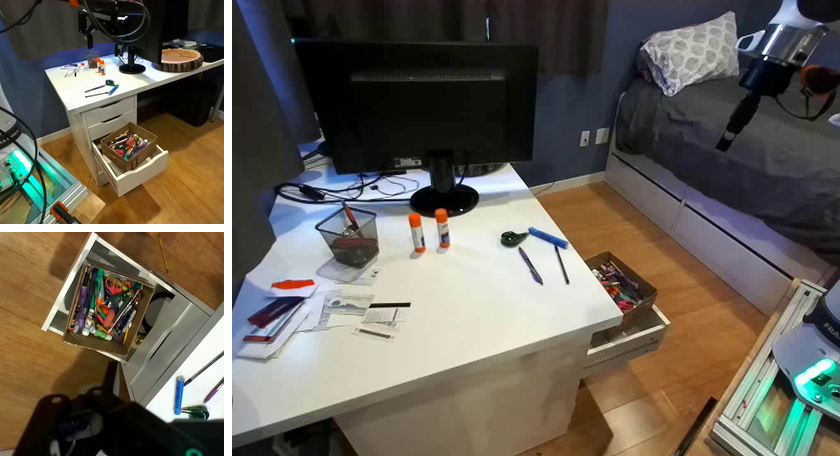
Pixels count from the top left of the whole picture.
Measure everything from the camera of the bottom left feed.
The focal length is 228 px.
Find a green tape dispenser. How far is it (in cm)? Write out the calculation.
Position in the image: (197, 411)
Edge pixels: (181, 412), (208, 412)
Span in pixels = 208 - 181 = 27 px
True span ≈ 7.5 cm
Distance = focal length · true span / span in pixels = 228 · 7.5 / 27 = 63.3 cm
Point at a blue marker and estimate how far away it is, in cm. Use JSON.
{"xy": [179, 395], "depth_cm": 57.5}
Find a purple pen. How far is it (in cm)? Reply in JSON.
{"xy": [220, 383], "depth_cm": 60.0}
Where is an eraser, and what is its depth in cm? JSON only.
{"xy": [109, 318], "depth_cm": 69.0}
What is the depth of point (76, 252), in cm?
105.5
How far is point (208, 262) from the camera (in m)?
1.195
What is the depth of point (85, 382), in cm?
143.0
